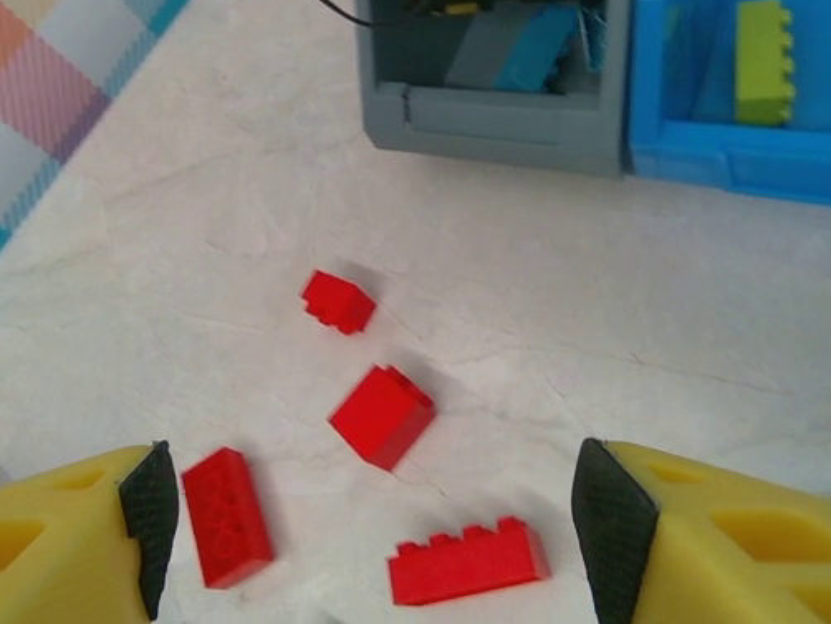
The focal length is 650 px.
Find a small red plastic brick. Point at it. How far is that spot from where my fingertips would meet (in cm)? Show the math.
Where the fingertips would meet: pixel (373, 477), depth ≈ 9.3 cm
Small red plastic brick: pixel (232, 540), depth ≈ 33.3 cm
Forward = object depth − fingertip depth = 33.3 − 9.3 = 24.0 cm
Right of the fingertips ≈ -6.9 cm
Down from the fingertips ≈ 12.3 cm
Total distance = √(forward² + right² + down²) = √(24.0² + (-6.9)² + 12.3²) = 27.8 cm
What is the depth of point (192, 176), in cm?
52.3
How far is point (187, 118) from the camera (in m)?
0.565
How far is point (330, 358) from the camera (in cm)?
38.5
